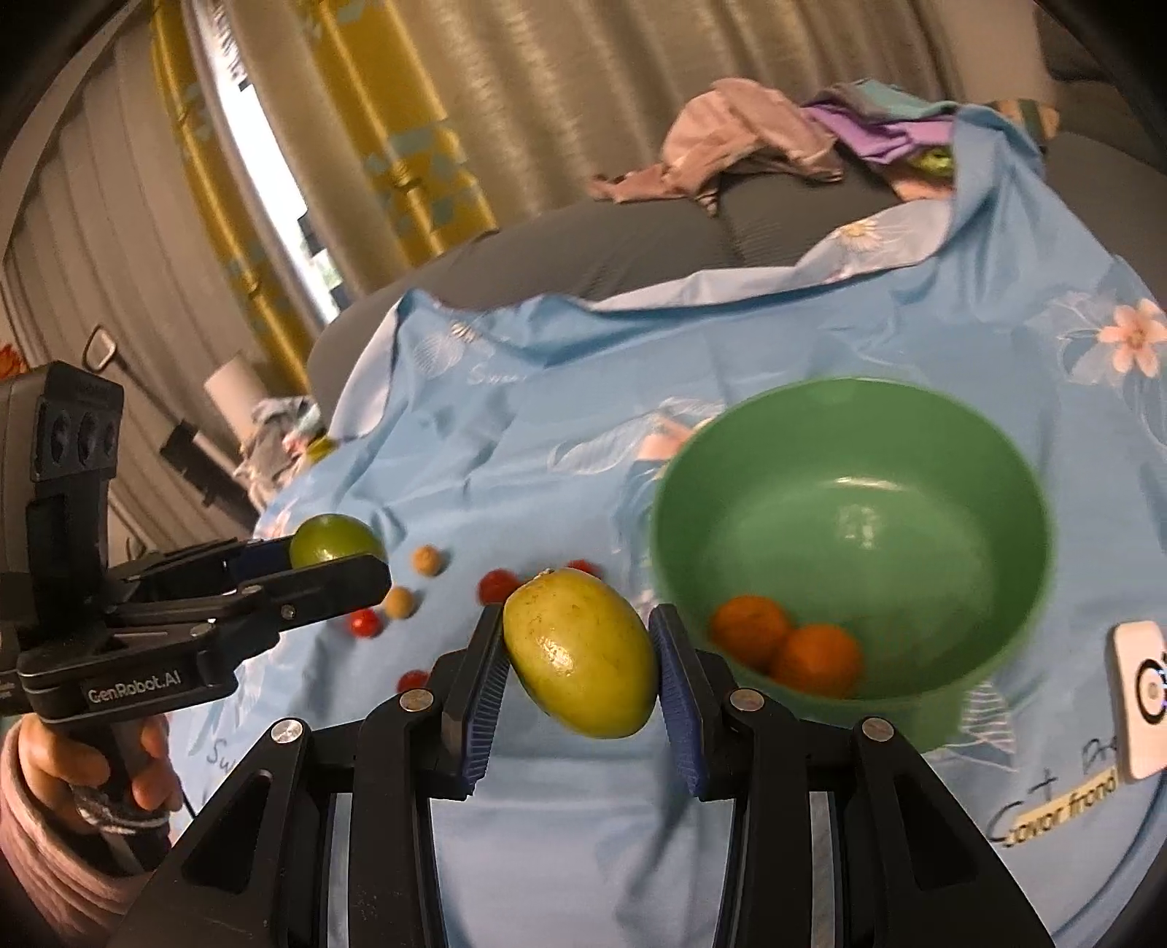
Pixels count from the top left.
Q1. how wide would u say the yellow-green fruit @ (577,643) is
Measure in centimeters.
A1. ~3.1 centimeters

